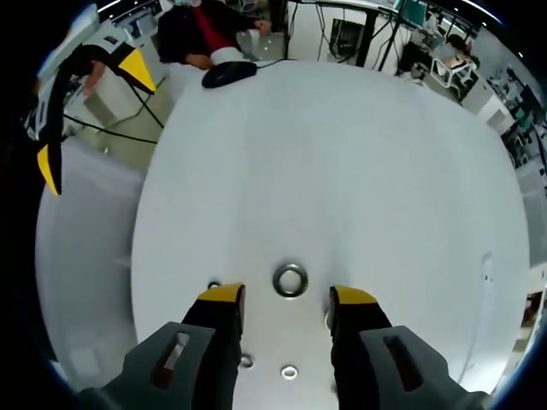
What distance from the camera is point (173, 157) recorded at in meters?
0.224

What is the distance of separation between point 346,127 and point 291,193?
0.434ft

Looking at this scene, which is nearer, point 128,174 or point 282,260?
point 282,260

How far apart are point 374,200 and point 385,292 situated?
4.25 inches

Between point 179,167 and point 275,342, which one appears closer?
point 275,342

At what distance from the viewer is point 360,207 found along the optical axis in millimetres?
192

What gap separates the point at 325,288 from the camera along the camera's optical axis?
16.7cm

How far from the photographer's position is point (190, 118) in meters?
0.248

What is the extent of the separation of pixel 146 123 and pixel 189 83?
1599 millimetres

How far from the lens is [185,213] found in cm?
19.7

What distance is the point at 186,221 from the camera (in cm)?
19.4

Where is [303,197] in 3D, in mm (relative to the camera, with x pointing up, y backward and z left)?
(13, -197, -27)

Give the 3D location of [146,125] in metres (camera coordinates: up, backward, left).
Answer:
(0.807, -1.269, 1.284)

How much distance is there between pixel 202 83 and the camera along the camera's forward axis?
0.259 m

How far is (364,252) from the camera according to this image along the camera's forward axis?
0.176 meters

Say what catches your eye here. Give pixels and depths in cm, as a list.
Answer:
- large washer (291, 278): 17.2 cm

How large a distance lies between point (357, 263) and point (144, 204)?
0.282 meters

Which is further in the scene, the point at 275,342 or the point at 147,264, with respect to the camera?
the point at 147,264
